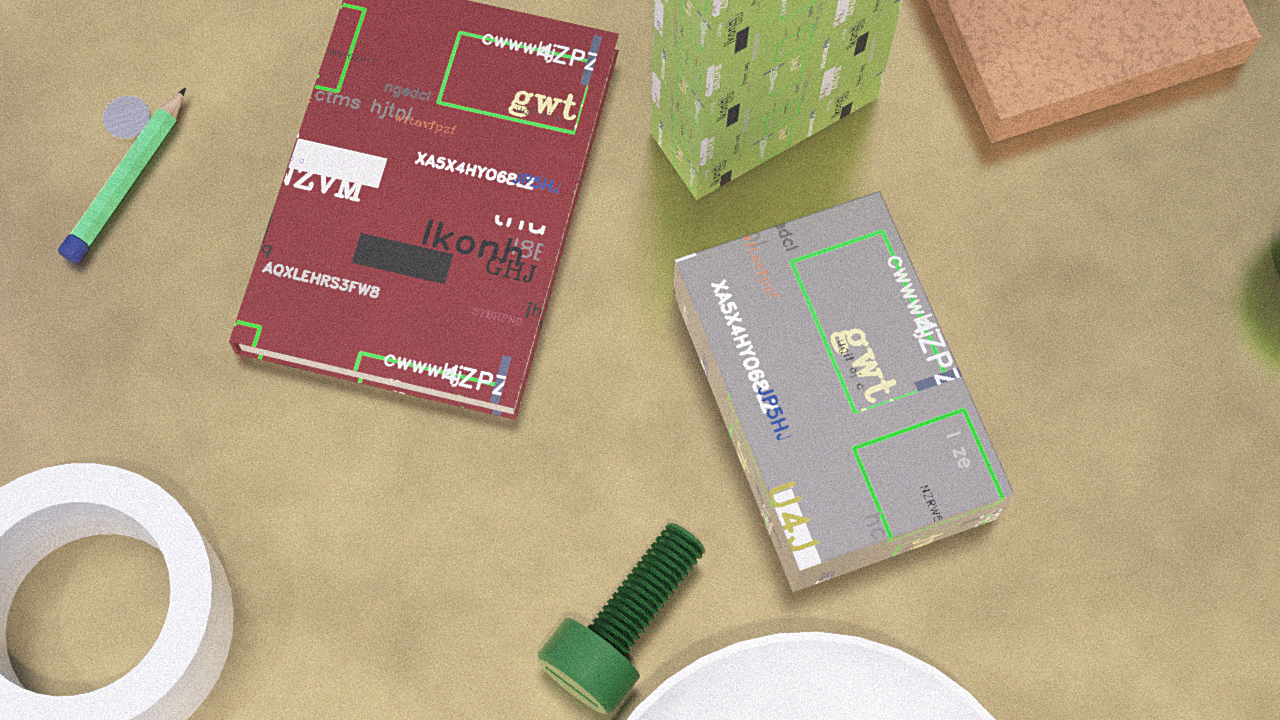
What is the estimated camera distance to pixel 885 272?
0.84 m

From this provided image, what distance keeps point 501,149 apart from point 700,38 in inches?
5.71

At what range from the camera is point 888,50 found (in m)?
0.87

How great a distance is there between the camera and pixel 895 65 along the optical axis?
921 millimetres

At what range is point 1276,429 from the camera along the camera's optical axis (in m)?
0.86

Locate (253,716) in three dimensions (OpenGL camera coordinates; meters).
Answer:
(-0.154, -0.142, -0.819)

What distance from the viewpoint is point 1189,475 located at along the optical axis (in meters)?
0.86

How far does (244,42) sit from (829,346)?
0.30 m

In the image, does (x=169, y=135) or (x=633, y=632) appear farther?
(x=169, y=135)

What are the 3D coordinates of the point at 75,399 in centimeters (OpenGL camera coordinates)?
(-23.7, -1.7, -86.3)

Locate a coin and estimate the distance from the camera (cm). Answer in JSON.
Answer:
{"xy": [126, 117], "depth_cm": 90.6}

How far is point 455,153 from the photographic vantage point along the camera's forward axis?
2.907ft

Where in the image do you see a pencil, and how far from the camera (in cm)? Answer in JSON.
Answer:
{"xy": [121, 180], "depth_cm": 88.7}

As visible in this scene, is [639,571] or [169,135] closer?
[639,571]

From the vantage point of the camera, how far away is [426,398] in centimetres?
86.4

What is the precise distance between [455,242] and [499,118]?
6.1cm

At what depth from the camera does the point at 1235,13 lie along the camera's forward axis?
0.90 metres

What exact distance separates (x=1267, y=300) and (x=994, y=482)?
164 mm
